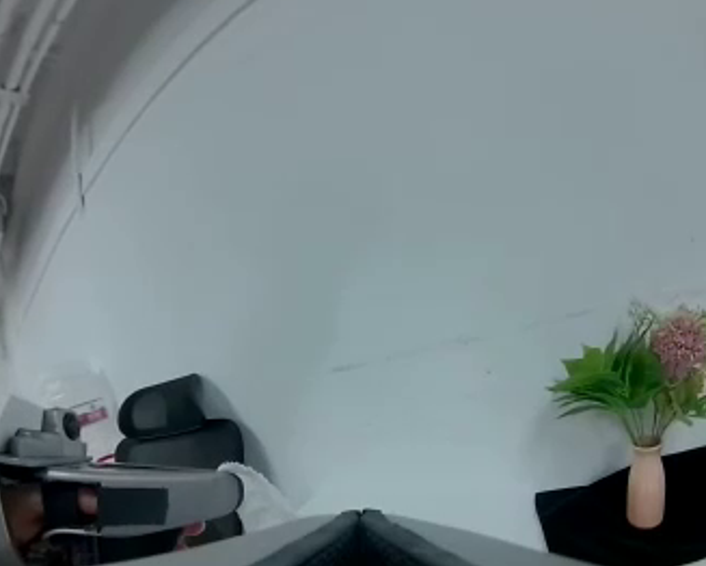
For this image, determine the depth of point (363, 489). 62.3 centimeters.
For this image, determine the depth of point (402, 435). 58.9 centimeters.
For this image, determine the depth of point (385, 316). 61.8 centimeters.
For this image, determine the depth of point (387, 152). 62.7 centimeters.
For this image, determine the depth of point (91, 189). 130.1 centimeters.
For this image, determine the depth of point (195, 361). 90.0 centimeters.
